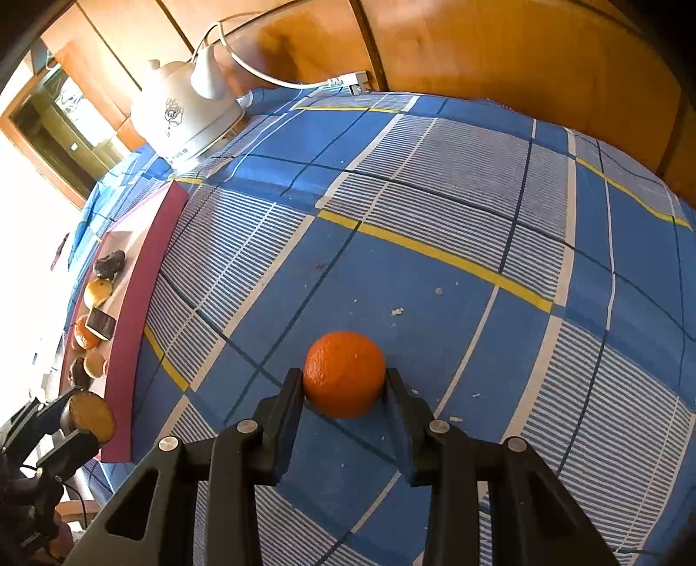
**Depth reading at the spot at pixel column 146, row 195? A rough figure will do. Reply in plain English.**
Its depth is about 0.34m.

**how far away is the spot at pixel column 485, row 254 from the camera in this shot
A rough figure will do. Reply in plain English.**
I'd estimate 0.14m.

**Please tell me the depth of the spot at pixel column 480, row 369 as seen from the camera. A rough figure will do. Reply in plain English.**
Close to 0.12m.

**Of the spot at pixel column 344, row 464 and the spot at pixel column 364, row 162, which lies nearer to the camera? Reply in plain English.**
The spot at pixel column 344, row 464 is nearer.

